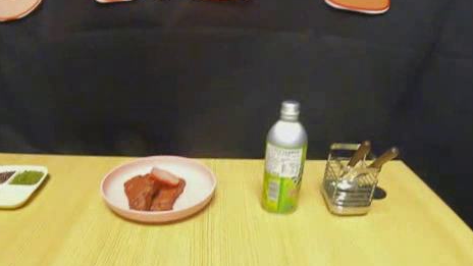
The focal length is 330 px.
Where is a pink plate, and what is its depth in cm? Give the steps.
Position in the image: (202, 182)
Opposite edges: (101, 189), (214, 189)
Size in pixels = 214 - 101 = 113 px
True size ≈ 20.8 cm
Distance = focal length × true size / size in pixels = 330 × 20.8 / 113 = 60.7 cm
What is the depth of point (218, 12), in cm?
66.8
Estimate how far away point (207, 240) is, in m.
0.47
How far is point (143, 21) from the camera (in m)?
0.69
